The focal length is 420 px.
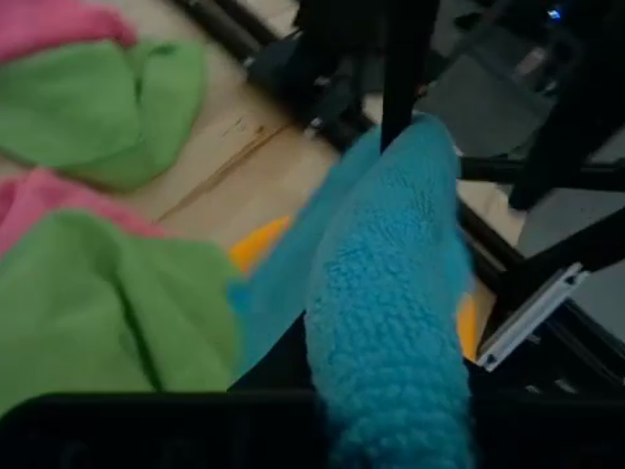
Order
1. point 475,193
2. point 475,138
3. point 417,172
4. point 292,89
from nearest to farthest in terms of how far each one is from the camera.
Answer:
point 417,172 < point 292,89 < point 475,193 < point 475,138

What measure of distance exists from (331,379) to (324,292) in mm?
18

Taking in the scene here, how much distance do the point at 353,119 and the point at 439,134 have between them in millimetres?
419

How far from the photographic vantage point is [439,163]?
0.376 ft

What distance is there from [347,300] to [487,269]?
0.495 meters

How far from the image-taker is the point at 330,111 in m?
0.506

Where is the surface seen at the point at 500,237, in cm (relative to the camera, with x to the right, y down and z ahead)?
(24.7, 0.4, 55.2)

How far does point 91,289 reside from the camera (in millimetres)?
285

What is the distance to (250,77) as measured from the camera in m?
0.508

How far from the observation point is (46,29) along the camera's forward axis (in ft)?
1.225

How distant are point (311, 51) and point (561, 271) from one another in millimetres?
367

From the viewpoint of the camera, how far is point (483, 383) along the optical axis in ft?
0.208

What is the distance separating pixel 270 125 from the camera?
49.2 cm

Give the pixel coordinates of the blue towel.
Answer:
(387, 378)

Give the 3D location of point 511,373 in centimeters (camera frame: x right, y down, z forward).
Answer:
(27.5, 19.2, 57.8)

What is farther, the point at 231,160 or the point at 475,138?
the point at 475,138

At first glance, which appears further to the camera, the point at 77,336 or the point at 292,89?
the point at 292,89

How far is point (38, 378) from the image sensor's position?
25.8 centimetres
